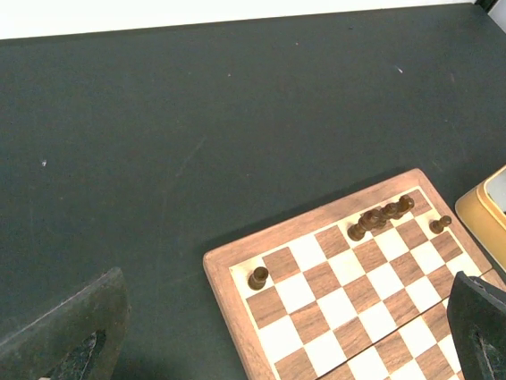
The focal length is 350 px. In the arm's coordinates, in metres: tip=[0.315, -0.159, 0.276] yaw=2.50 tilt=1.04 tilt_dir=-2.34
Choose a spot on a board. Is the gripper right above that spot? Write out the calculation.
Board: at (346, 311)
Where the gripper would land: (228, 366)
Error right in the picture ≈ 0.106 m
Error up in the picture ≈ 0.048 m
Picture right, in the arm's axes = (cos(yaw), sin(yaw)) = (cos(2.50), sin(2.50)) = (-0.801, 0.598)
Picture up, in the arm's axes = (-sin(yaw), cos(yaw)) = (-0.598, -0.801)
Move = error right * picture right + error up * picture up = 0.106 * (-0.801, 0.598) + 0.048 * (-0.598, -0.801) = (-0.114, 0.025) m
Goal = tip + move = (0.315, -0.159) + (-0.114, 0.025) = (0.201, -0.134) m
Distance to move = sqrt((-0.114)^2 + 0.025^2) = 0.117 m
Lined up (within 0.02 m)? 0.117 >= 0.02, so no
